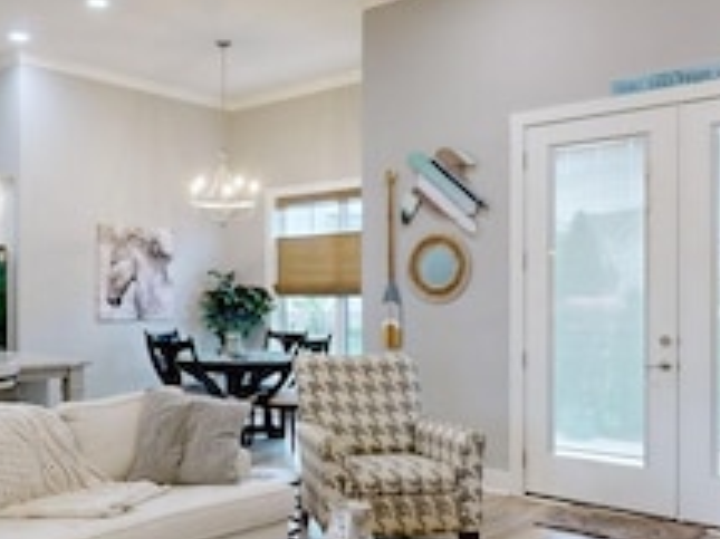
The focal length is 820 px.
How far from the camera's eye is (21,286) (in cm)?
704

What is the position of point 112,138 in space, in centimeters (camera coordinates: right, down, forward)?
(-251, -129, 786)

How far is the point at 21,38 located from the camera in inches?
267

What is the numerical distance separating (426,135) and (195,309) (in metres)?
3.91

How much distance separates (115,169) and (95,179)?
261mm

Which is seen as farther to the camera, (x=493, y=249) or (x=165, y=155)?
(x=165, y=155)

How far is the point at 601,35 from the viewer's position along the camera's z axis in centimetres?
521

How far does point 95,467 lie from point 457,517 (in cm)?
180

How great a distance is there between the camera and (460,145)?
570cm

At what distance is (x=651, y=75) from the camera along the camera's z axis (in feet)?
16.5

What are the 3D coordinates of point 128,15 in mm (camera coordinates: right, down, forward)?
(-1883, -2014, 6353)

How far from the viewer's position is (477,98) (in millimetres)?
5639

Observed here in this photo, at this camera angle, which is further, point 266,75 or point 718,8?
point 266,75

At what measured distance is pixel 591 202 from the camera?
528 cm

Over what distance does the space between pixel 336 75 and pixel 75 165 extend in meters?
2.73

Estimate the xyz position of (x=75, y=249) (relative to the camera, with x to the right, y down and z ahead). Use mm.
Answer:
(-2765, -189, 7493)

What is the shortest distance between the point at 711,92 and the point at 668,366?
5.01 ft

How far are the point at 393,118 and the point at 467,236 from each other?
1010mm

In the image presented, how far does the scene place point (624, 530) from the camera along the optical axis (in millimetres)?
4777

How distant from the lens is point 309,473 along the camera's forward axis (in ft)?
14.0
